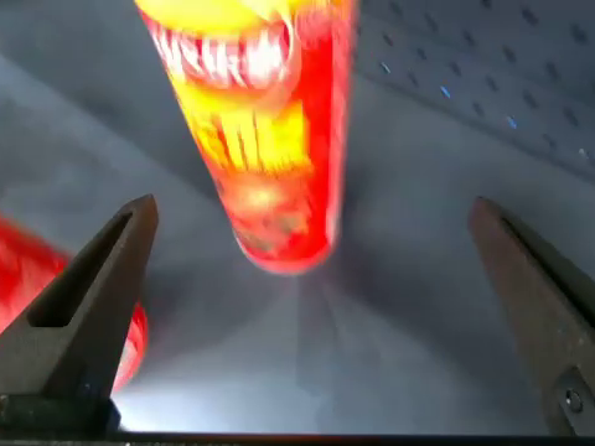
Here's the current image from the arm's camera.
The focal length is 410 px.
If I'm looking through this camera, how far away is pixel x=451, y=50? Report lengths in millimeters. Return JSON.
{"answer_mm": 251}
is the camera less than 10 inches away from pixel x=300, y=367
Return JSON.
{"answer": true}
